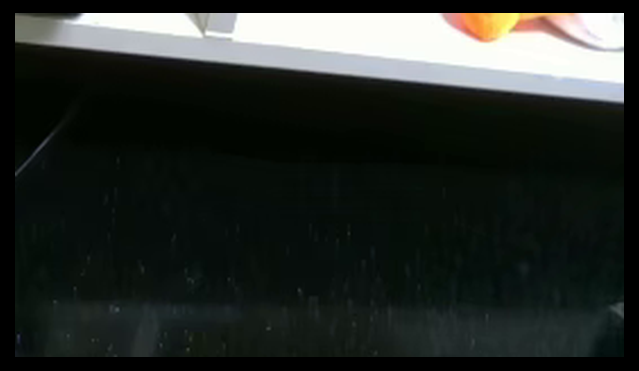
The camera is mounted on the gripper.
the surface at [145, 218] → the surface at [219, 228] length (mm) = 35
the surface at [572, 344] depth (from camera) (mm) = 358
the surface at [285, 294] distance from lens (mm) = 324
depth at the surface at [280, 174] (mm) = 389
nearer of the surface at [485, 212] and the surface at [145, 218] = surface at [145, 218]
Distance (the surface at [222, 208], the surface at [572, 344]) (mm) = 169
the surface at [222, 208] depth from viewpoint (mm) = 353
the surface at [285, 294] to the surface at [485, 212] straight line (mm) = 142
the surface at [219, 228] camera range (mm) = 341
